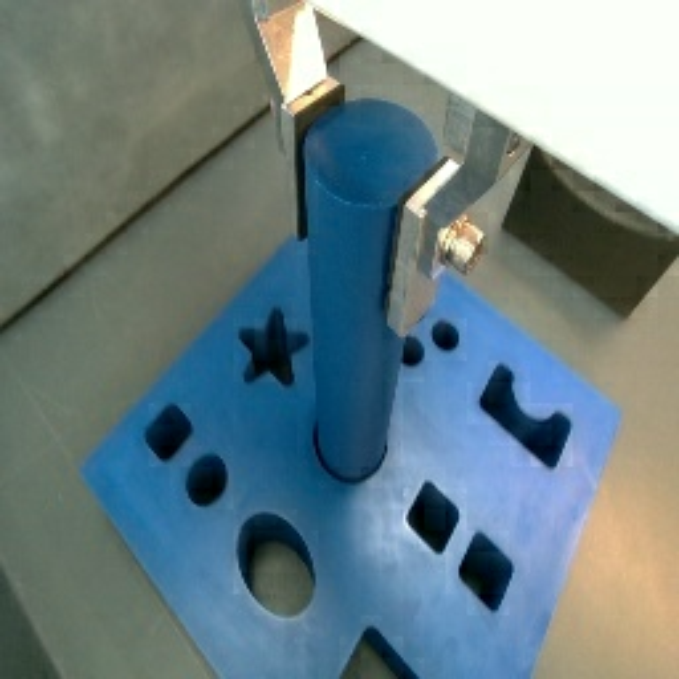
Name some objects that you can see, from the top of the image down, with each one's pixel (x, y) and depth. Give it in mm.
dark grey block: [598, 240], 326 mm
blue board with holes: [449, 560], 212 mm

